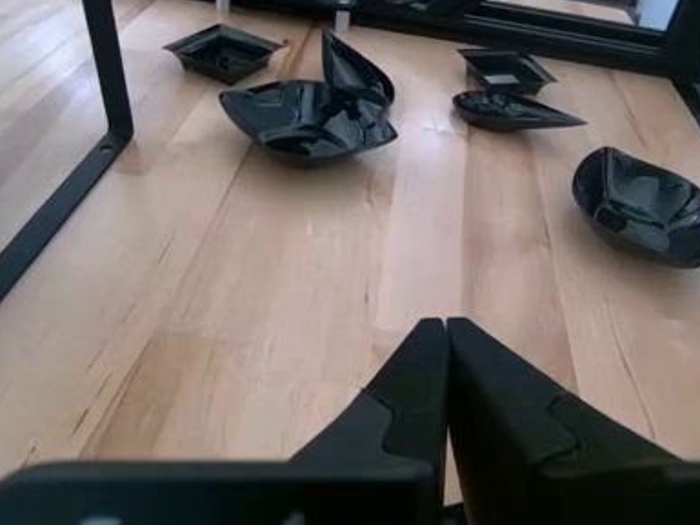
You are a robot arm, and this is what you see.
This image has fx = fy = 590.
Find the distance between the point at (666,211) and the camera. (in cm)
I'd estimate 33.2 cm.
Depth of the point at (133,487) from the viewer (cm)?
About 3.5 cm.
What is the depth value of the point at (371,11) (cm)?
It's roughly 53.0 cm from the lens.
What's the range from the camera to the point at (177,169) (cm)?
The point at (177,169) sits about 34.8 cm away.
How far is it from the point at (666,211) over to the point at (371,11) (cm)?
Approximately 32.6 cm.
For the point at (257,57) and the point at (86,177), which is farther from the camera?
It's the point at (257,57).
